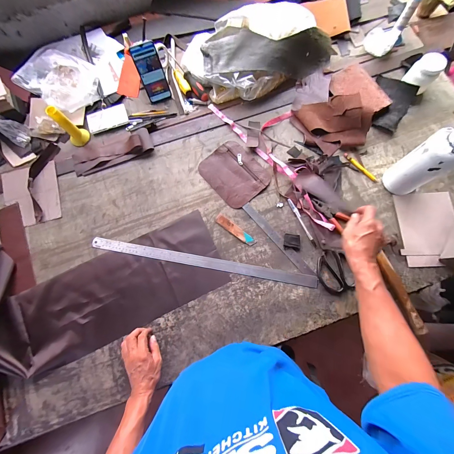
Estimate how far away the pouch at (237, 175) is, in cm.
67.9
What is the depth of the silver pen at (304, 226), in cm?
63.0
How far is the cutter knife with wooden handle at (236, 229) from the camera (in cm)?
63.3
